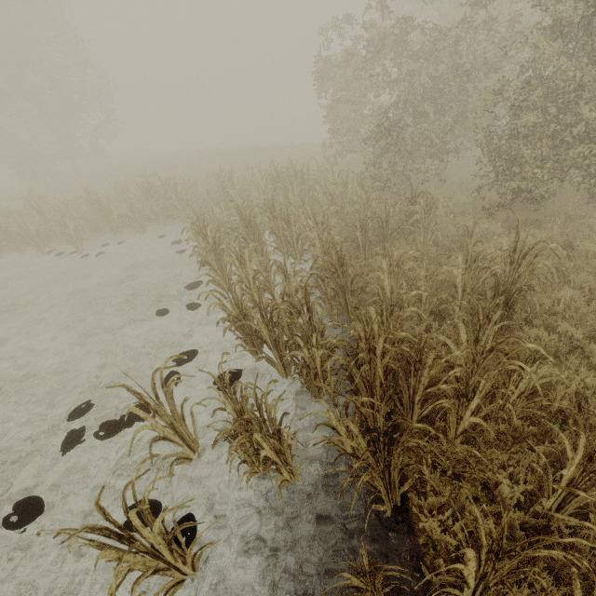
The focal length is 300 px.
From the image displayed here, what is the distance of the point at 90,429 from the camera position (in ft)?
17.3

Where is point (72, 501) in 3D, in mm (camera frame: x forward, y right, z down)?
(4301, -3259, 2937)

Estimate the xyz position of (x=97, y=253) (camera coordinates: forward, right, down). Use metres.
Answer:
(11.57, -7.79, -1.72)

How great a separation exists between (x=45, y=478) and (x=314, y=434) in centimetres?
428

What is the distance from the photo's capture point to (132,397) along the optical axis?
18.7ft

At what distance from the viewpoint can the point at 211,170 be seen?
20281 millimetres

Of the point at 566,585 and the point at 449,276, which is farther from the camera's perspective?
the point at 449,276

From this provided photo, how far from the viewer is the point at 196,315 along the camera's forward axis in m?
7.56

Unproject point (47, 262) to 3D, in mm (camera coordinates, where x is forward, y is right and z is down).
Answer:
(12008, -10113, -1445)

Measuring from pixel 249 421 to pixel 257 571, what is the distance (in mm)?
1675

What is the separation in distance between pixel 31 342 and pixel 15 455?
374 centimetres

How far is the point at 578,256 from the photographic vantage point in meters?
6.36

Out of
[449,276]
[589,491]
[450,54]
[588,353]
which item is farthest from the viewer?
[450,54]

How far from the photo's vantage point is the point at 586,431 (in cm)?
355

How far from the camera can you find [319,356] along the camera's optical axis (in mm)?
4023

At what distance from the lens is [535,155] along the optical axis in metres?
6.91

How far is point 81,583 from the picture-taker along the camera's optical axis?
3512mm

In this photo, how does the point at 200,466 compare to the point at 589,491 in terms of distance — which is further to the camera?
the point at 200,466

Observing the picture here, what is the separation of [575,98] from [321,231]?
571 centimetres

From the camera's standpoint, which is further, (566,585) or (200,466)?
(200,466)

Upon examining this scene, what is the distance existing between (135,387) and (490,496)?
5958 millimetres

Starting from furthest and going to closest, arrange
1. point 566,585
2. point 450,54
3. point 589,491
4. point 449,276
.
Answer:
1. point 450,54
2. point 449,276
3. point 566,585
4. point 589,491

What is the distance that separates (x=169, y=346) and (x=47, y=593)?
13.2 feet
